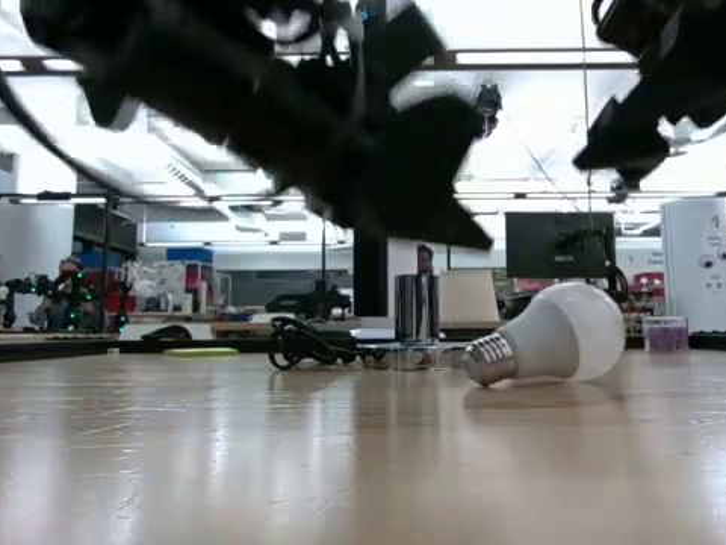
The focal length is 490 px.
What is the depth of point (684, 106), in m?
0.291
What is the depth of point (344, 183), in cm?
24.5
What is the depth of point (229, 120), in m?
0.226
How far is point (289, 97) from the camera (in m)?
0.228
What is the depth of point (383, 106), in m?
0.240
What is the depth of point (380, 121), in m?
0.240
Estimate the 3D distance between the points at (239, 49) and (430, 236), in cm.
13.0
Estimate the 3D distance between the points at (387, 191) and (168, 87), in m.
0.116
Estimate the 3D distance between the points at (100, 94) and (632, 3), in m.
0.337
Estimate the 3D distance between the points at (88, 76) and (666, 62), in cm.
30.9
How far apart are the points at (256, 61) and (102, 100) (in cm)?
7.0
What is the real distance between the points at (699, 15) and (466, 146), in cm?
20.4
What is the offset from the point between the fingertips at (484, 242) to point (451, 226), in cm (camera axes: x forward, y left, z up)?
-2.2, 2.3, 0.8
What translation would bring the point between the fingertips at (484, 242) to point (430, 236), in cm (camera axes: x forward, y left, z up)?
-2.8, 3.6, 0.2
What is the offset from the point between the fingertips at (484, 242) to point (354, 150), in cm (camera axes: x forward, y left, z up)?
-6.0, 7.5, 4.1
